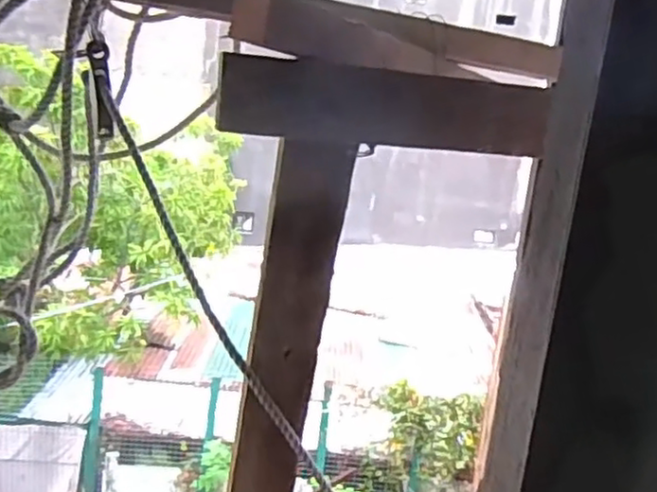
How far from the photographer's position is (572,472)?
55.0cm

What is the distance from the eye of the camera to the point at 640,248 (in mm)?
521

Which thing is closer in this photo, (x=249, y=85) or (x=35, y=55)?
(x=249, y=85)

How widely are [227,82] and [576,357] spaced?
1.381 ft

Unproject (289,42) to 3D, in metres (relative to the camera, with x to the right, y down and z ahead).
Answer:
(-0.041, -0.211, 0.698)

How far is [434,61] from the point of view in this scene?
895 mm

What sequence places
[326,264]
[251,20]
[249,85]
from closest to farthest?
[251,20]
[249,85]
[326,264]

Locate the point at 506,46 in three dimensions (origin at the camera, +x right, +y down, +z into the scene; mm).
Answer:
(238, -266, 898)

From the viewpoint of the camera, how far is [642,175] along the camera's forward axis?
503 millimetres

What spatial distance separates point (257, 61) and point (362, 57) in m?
0.119

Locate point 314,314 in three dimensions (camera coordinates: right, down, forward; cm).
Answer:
(-1.6, 7.9, 77.8)

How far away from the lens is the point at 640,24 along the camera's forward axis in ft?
1.548

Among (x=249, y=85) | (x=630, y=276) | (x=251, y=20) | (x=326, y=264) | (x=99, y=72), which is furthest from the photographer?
(x=99, y=72)

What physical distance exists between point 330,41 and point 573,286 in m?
0.369

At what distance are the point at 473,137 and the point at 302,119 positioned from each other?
0.620ft

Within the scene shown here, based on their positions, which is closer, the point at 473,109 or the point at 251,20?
the point at 251,20

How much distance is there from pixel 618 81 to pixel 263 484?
59.7 centimetres

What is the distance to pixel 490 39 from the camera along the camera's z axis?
89.6 centimetres

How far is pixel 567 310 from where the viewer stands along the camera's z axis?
52.2cm

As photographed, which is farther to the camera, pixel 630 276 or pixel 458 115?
pixel 458 115

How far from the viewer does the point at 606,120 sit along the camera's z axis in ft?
1.583

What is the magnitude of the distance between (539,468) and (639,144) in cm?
26.3

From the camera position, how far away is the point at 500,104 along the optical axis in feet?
2.420
